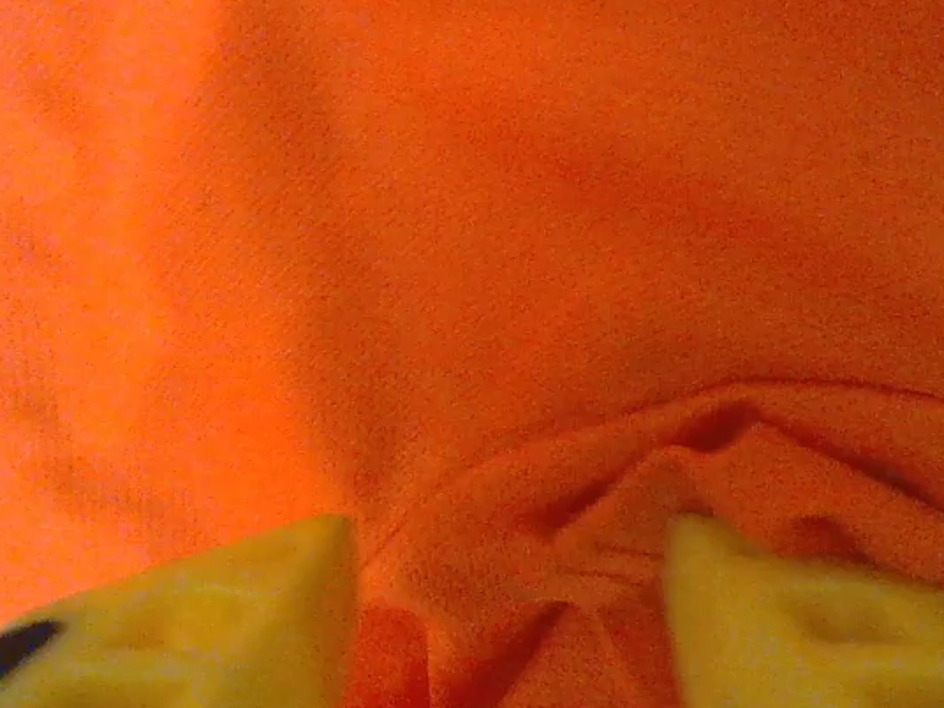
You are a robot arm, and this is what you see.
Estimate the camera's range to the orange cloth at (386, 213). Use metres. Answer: 0.097 m
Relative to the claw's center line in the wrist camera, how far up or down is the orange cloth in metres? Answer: Up 0.039 m
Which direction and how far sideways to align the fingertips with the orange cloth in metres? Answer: Left 0.018 m
